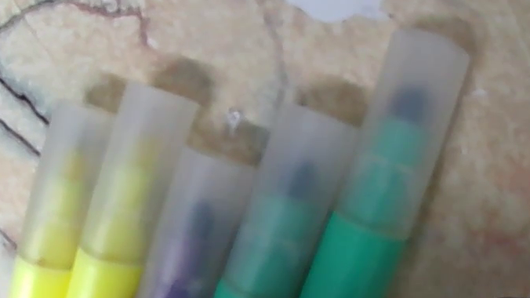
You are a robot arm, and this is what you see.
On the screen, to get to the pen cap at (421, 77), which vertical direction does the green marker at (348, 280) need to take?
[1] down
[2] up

2

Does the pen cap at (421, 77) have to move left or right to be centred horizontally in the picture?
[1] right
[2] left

2

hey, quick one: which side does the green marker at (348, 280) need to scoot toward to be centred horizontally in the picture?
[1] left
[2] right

1

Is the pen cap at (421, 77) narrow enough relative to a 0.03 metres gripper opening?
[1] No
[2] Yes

2

